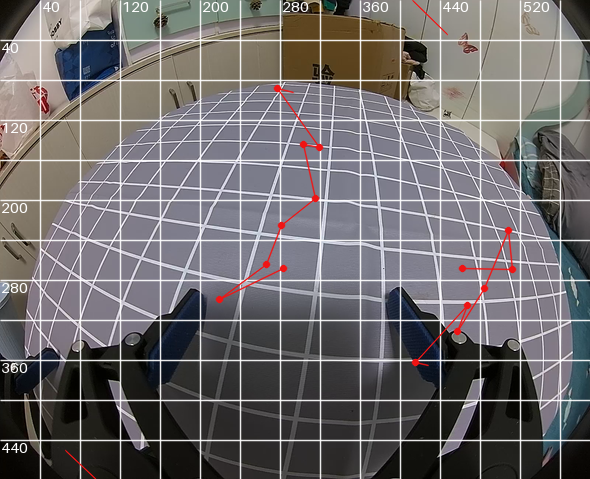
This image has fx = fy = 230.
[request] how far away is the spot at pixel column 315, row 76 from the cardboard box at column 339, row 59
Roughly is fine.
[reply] 0.14 m
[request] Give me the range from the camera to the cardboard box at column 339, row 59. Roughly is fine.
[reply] 0.68 m
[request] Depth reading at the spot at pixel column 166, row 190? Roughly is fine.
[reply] 0.16 m
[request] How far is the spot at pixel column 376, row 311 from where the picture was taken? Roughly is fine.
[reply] 0.11 m
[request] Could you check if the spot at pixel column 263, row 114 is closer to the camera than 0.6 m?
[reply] yes
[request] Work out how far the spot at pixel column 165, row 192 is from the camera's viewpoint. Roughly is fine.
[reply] 0.16 m
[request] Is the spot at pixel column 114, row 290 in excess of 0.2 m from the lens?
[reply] no
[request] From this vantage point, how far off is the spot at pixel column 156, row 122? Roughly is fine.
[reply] 0.24 m
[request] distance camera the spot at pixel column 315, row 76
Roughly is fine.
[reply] 0.79 m
